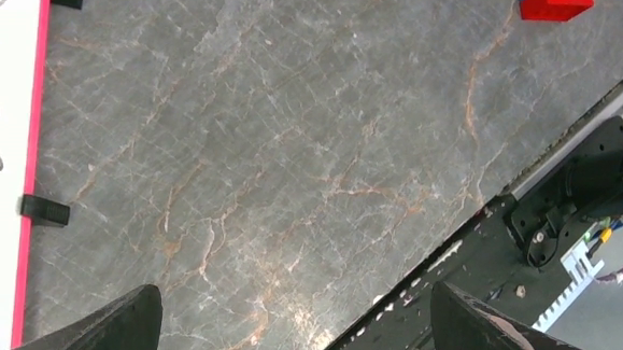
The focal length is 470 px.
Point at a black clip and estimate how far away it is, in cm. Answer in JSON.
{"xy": [40, 209], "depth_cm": 28.0}
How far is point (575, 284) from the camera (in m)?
0.46
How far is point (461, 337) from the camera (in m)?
0.12
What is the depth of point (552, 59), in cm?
47.8
